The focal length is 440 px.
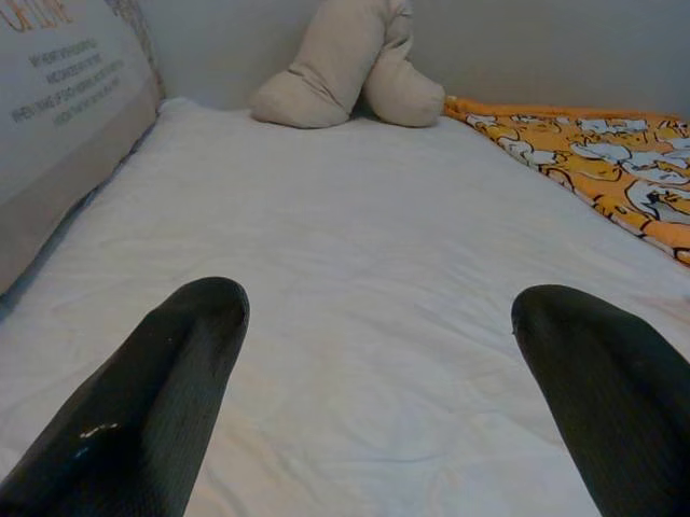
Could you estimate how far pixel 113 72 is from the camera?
712mm

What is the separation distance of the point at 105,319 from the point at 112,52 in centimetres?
54.5

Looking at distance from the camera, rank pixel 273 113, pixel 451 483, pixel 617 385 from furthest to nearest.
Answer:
pixel 273 113 → pixel 451 483 → pixel 617 385

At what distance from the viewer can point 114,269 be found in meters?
0.482

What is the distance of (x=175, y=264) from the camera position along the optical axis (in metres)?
0.498

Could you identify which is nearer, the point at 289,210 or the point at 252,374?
the point at 252,374

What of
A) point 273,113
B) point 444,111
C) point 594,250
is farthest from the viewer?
point 444,111

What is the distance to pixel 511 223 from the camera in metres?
0.651

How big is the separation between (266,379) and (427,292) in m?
0.206

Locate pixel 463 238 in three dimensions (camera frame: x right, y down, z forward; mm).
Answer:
(155, -28, 599)

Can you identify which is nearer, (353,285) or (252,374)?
(252,374)

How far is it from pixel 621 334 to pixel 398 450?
10.47 inches

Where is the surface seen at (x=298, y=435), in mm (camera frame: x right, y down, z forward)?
(-35, 124, 313)

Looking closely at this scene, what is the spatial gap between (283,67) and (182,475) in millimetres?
1177

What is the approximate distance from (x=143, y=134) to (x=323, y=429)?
2.538ft

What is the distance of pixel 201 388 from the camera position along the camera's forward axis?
0.256ft

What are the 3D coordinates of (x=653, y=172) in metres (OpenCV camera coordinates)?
(0.597, -0.170, 0.863)

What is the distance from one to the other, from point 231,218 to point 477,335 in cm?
35.7

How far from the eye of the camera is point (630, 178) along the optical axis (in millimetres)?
823

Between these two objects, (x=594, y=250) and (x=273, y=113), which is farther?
(x=273, y=113)

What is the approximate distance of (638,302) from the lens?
0.497 metres

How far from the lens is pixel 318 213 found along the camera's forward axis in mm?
634

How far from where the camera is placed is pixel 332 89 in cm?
100.0
